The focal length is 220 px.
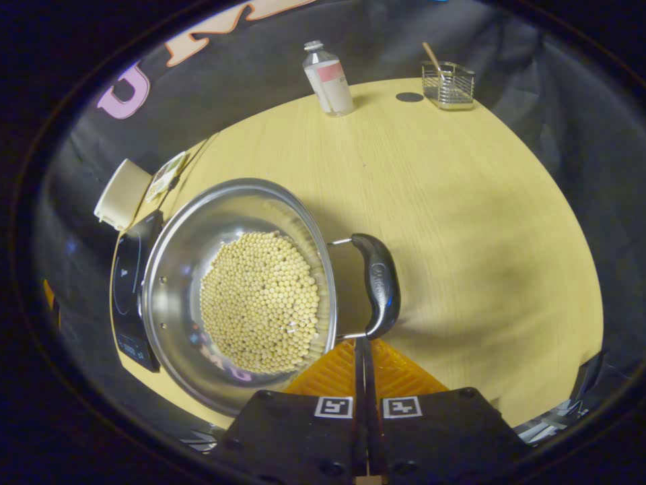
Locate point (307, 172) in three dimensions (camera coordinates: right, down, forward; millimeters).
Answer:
(-25, -114, 297)

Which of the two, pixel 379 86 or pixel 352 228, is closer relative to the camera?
pixel 352 228

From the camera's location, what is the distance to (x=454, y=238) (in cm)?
19.3

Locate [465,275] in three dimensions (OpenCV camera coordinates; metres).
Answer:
(0.137, 0.037, 0.174)

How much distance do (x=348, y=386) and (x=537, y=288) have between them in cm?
22.0

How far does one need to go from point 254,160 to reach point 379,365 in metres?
0.39

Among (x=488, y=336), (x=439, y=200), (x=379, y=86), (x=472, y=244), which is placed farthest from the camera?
(x=379, y=86)

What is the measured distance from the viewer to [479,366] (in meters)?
0.13

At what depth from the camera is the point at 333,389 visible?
7.6 centimetres

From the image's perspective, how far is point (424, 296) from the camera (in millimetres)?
181

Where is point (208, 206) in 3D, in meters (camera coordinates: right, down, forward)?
(-0.139, -0.048, 0.231)

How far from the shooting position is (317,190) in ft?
0.90

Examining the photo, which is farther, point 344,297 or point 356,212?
point 356,212

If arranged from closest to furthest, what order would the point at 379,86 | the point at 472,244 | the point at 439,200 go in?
the point at 472,244 < the point at 439,200 < the point at 379,86

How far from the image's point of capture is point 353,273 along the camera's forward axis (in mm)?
214

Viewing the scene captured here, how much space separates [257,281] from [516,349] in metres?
0.29

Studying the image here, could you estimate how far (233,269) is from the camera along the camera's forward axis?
25.3cm

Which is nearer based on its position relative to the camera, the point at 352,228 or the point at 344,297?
the point at 344,297

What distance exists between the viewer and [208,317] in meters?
0.24

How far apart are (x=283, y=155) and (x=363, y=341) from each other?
33.1 centimetres

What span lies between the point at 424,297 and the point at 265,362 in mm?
185

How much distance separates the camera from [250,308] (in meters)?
0.23

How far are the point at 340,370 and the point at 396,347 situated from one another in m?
0.10
